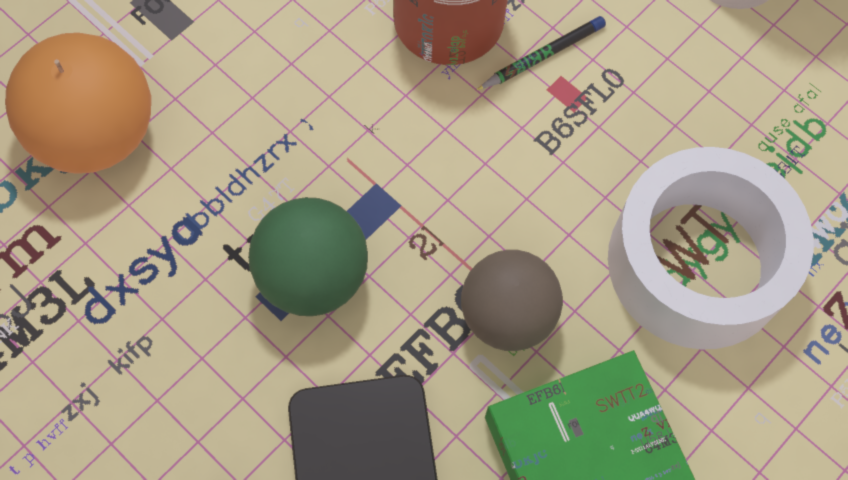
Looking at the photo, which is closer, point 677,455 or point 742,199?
point 677,455

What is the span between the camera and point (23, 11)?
73.3 centimetres

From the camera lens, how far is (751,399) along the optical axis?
649mm

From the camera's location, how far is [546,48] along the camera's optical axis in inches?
28.39

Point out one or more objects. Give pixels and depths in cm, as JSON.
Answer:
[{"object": "pen", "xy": [545, 52], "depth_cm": 72.1}, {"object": "ball", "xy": [308, 256], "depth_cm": 60.7}]

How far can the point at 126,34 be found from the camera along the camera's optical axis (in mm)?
729

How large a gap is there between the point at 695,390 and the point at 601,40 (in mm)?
233

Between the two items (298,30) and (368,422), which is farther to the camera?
(298,30)

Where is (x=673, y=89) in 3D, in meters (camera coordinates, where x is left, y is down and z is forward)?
(-0.158, -0.095, 0.721)

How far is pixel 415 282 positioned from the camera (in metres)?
0.671

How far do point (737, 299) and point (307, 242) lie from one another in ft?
0.769

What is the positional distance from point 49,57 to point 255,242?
0.514ft

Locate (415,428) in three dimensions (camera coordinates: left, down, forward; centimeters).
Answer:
(0.5, 10.4, 63.1)

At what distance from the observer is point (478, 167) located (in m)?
0.699

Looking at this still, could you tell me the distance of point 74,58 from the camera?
637mm

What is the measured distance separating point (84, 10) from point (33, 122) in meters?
0.130

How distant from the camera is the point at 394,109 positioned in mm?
713
